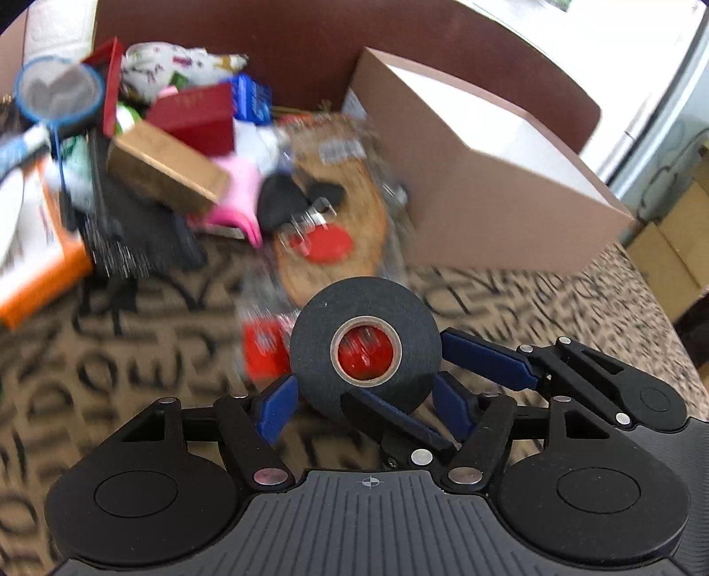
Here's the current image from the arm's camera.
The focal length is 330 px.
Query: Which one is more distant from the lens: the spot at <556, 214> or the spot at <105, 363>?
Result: the spot at <556, 214>
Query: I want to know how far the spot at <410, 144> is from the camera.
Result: about 23.5 cm
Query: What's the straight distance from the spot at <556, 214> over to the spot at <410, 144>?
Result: about 14.3 cm
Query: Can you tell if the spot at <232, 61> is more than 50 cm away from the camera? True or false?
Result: false
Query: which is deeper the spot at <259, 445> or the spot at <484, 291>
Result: the spot at <484, 291>
